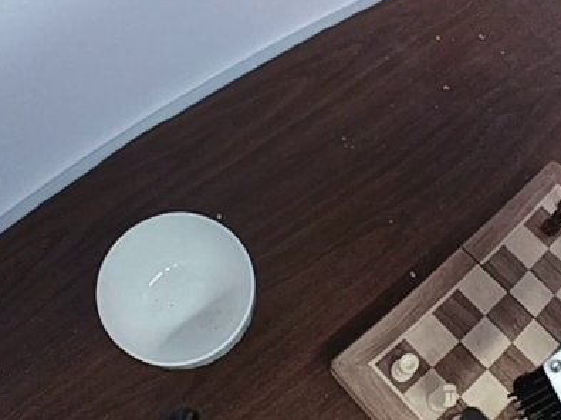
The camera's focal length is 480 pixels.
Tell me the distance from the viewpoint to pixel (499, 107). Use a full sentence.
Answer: Looking through the camera, pixel (499, 107) is about 18.6 inches away.
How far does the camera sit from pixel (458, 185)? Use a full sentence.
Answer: The camera's distance to pixel (458, 185) comes out to 16.9 inches.
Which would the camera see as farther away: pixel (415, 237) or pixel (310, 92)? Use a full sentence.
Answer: Given pixel (415, 237) and pixel (310, 92), the farther one from the lens is pixel (310, 92).
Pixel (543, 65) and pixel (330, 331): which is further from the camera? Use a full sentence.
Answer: Of pixel (543, 65) and pixel (330, 331), the camera is farther from pixel (543, 65).
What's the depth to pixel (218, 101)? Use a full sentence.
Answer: The scene depth at pixel (218, 101) is 19.9 inches.
